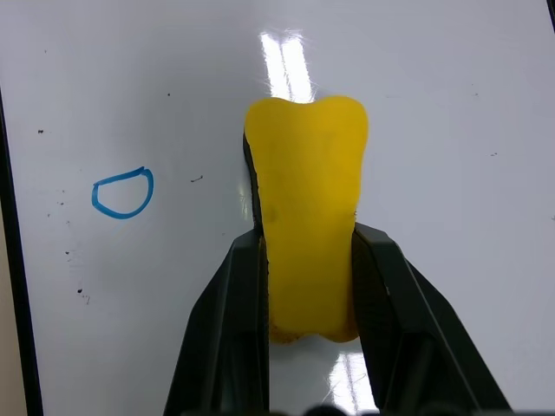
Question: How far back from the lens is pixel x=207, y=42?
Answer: From where the picture was taken, pixel x=207, y=42 is about 12.6 cm away.

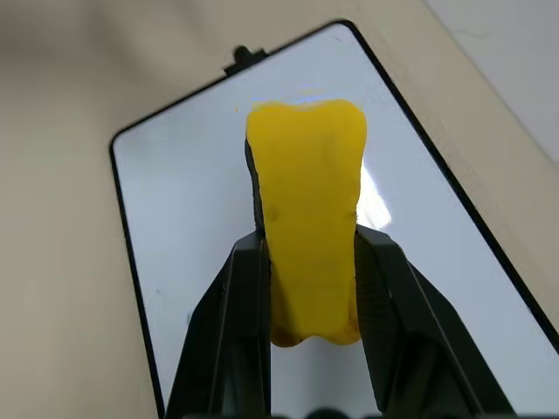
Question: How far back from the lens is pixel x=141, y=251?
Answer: From where the picture was taken, pixel x=141, y=251 is about 19.9 cm away.

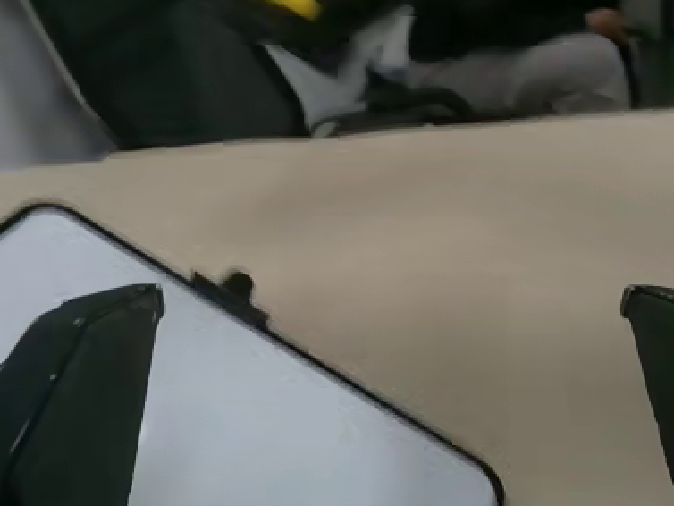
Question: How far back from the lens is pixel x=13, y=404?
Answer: From where the picture was taken, pixel x=13, y=404 is about 6.6 cm away.

